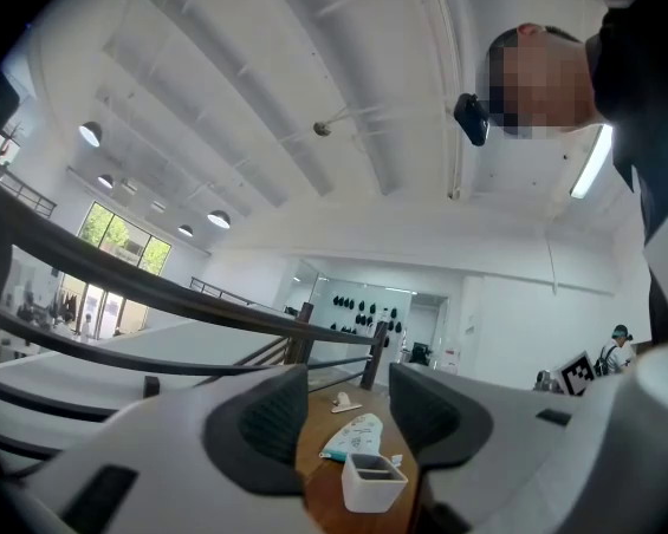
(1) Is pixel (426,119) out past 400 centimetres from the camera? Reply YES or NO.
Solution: NO
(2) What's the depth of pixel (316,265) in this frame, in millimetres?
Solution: Roughly 4978 millimetres from the viewpoint.
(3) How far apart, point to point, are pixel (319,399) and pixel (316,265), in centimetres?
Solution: The distance is about 441 centimetres.
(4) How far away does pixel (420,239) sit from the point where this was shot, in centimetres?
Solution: The depth is 250 centimetres.
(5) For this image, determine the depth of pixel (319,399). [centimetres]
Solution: 63 centimetres, roughly.
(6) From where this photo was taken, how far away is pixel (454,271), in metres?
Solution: 2.15 metres, roughly.
